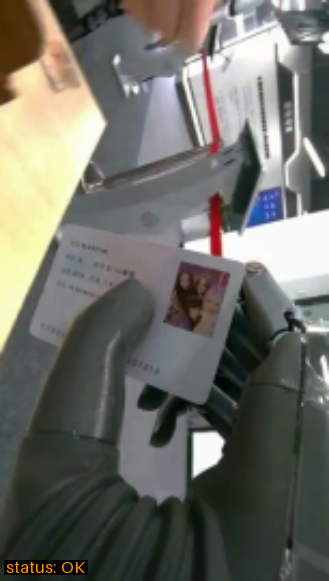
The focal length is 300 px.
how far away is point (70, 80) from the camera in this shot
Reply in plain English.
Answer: The camera sees point (70, 80) at a depth of 0.406 metres.
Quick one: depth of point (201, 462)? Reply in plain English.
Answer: From the viewpoint of this photo, point (201, 462) is 2.689 metres away.
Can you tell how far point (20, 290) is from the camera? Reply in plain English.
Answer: The distance from the camera to point (20, 290) is 0.265 metres.
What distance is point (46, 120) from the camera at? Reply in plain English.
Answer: Point (46, 120) lies at roughly 0.345 metres from the camera.
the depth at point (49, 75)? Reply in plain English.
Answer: The distance from the camera to point (49, 75) is 0.363 metres.
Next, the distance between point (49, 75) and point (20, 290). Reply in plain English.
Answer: Straight-line distance, point (49, 75) to point (20, 290): 0.284 metres.
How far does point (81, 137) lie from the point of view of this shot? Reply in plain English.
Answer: From the viewpoint of this photo, point (81, 137) is 0.410 metres away.
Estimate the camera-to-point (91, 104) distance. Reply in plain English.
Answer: In camera coordinates, point (91, 104) has a depth of 0.448 metres.
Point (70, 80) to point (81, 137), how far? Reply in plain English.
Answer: The estimated distance from point (81, 137) to point (70, 80) is 0.079 metres.
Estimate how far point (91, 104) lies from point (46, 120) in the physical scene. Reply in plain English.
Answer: Point (91, 104) lies at a distance from point (46, 120) of about 0.136 metres.
